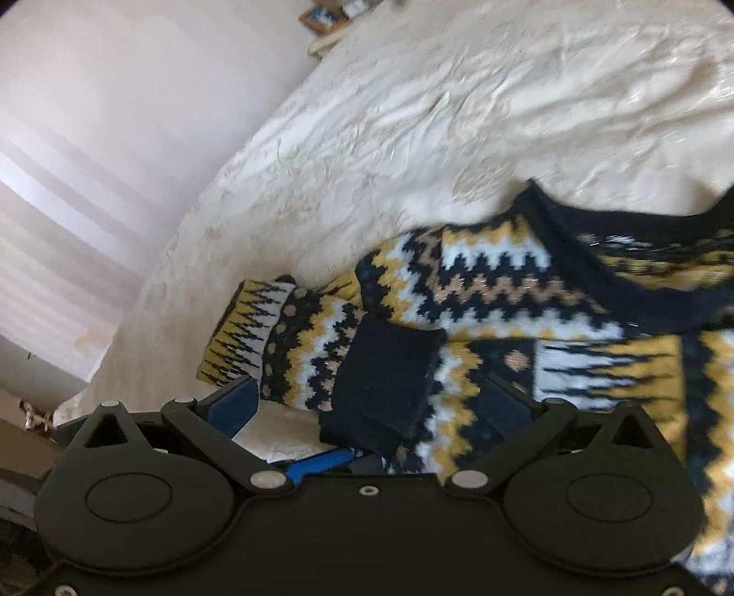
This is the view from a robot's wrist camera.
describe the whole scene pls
A patterned knit garment with a dark neckline is laid out on a wrinkled off-white cover, one sleeve folded. The black gripper fills the bottom of the frame, and a pale wall with soft bands of light is on the left.
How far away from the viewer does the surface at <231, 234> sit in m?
0.447 metres
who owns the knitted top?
Can't tell from the photo.
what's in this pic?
A knitted garment with a black, yellow and white pattern lies on a cream-coloured cover, with a black gripper in the foreground.
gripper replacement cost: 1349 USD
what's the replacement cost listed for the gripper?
1349 USD
